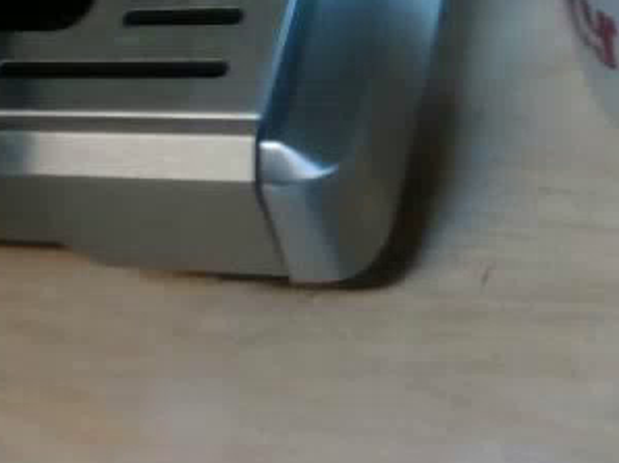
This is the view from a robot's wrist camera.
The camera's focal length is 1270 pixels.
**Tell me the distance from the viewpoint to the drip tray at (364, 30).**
33 cm.

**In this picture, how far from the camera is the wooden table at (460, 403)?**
32 cm.

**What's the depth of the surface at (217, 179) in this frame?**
32 cm.

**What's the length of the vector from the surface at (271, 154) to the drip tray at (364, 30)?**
4 cm.

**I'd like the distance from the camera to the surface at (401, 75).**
33 cm.

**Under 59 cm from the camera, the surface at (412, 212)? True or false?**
True.

